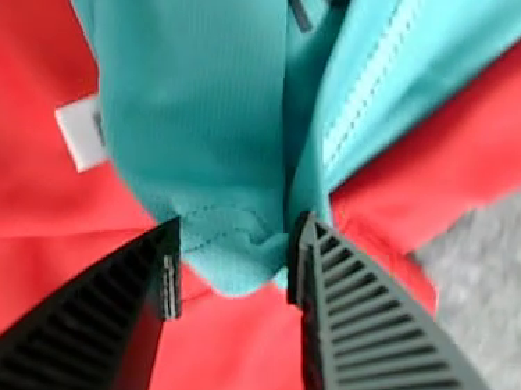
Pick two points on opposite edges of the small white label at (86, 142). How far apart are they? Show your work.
True size ≈ 1.7 cm
Endpoints: (74, 101), (93, 167)
Size in pixels = √((93 − 74)² + (167 − 101)²) = 69 px
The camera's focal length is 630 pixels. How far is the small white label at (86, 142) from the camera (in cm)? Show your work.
Depth = focal length × true size / size in pixels = 630 × 1.7 / 69 = 15.5 cm
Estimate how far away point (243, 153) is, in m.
0.14
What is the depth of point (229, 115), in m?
0.14
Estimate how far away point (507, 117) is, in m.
0.15
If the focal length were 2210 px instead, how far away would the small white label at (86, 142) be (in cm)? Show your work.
Depth = focal length × true size / size in pixels = 2210 × 1.7 / 69 = 54.4 cm
